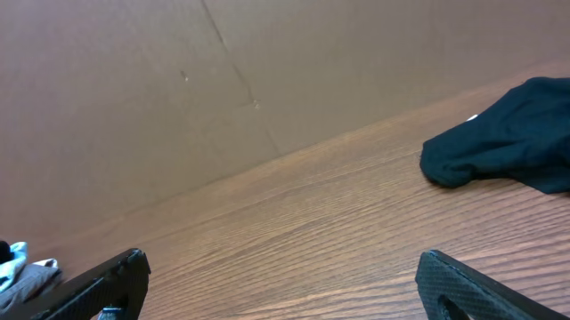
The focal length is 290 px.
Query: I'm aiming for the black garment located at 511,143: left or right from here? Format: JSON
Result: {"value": "right"}
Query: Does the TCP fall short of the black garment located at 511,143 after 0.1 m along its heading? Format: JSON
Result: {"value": true}
